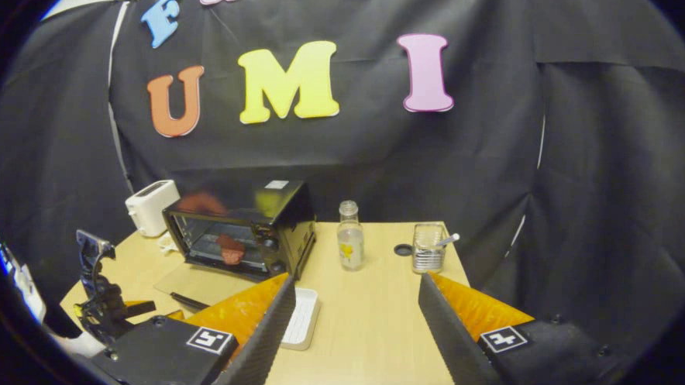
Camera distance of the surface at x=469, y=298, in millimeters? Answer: 103 millimeters
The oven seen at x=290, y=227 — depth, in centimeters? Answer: 53 centimeters
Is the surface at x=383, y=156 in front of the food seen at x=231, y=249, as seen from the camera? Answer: no
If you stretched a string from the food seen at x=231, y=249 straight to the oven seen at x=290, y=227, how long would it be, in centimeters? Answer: 22 centimeters
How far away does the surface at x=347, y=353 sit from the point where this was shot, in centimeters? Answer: 34 centimeters
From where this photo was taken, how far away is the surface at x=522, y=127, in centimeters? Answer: 67 centimeters
